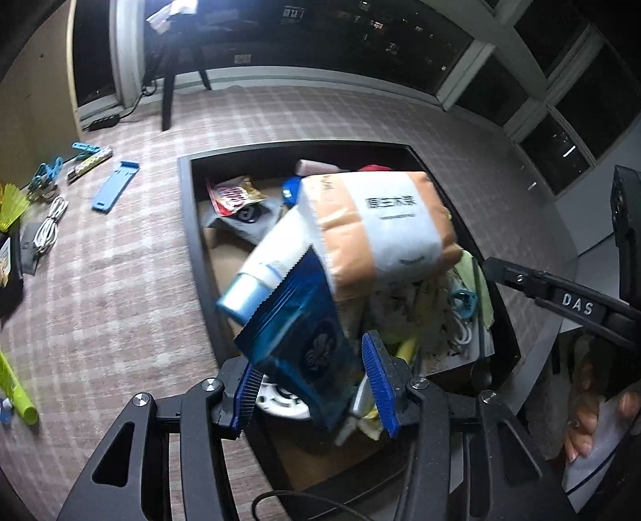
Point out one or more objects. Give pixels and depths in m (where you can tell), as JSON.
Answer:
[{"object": "black box", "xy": [188, 225], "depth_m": 0.177}, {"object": "cable", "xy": [50, 225]}]

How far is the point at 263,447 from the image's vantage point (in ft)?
0.434

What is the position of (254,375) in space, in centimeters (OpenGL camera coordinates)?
(-2.4, -4.1, -8.9)

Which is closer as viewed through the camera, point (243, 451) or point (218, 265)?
point (243, 451)

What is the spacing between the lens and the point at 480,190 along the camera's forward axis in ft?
1.396

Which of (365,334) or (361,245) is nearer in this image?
(365,334)

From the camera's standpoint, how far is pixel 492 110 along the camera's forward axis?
65.0 cm

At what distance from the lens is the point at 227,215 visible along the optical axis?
213 mm

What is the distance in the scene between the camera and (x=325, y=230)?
0.147 meters

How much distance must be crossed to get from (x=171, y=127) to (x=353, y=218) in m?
0.313

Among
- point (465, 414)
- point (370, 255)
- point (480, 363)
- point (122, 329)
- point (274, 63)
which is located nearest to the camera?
point (465, 414)

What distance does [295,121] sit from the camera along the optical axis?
33.2cm

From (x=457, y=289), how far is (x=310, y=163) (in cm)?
21.0

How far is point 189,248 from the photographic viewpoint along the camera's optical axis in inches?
6.76

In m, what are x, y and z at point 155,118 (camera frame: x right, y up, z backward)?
(-0.249, 0.236, -0.266)

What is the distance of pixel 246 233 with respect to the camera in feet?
0.720

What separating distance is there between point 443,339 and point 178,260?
0.837 ft

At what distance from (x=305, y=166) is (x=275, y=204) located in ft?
0.185
